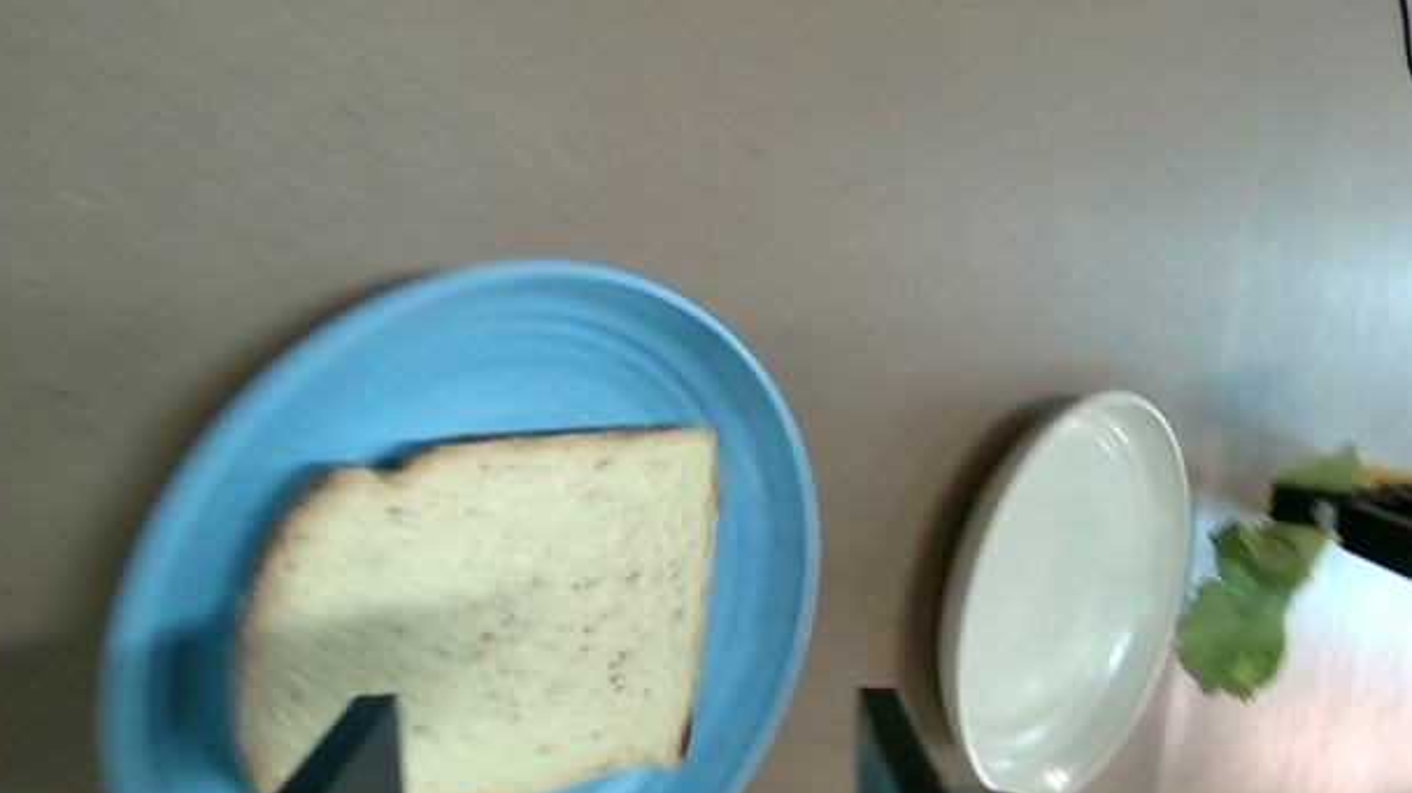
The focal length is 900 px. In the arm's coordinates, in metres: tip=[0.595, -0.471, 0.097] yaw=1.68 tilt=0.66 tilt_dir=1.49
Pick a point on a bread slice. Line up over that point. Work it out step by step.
Bread slice: pixel (503, 582)
Spot straight below the gripper: (452, 581)
Error right in the image ≈ 0.014 m
Error up in the image ≈ -0.004 m
Image right, in the arm's axes = (cos(yaw), sin(yaw)) = (cos(1.68), sin(1.68)) = (-0.109, 0.994)
Image up, in the arm's axes = (-sin(yaw), cos(yaw)) = (-0.994, -0.109)
Move = error right × image right + error up × image up = 0.014 × (-0.109, 0.994) + (-0.004) × (-0.994, -0.109) = (0.002, 0.014) m
Target = tip + move = (0.595, -0.471) + (0.002, 0.014) = (0.597, -0.457) m
Length of the move = √(0.002² + 0.014²) = 0.014 m
Lined up already (within 0.02 m)? 0.014 < 0.02, so yes
